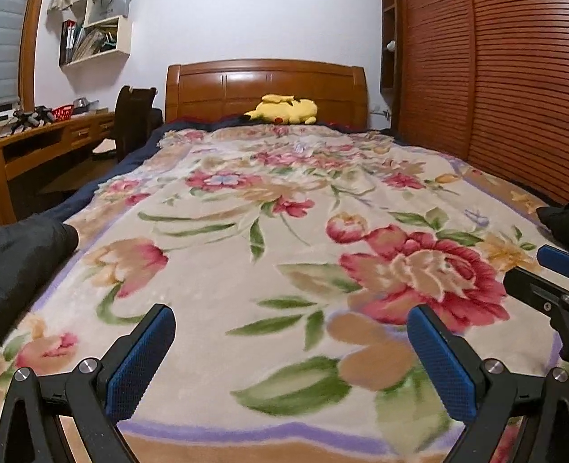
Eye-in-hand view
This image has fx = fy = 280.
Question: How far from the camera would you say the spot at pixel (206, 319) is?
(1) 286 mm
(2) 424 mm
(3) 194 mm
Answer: 1

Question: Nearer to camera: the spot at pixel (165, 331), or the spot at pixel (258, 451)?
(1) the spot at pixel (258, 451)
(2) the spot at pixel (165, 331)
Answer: 2

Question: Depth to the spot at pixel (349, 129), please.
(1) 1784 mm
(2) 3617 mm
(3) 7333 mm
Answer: 1

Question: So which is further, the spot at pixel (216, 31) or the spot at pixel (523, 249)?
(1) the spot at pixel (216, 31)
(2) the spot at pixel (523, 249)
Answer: 1

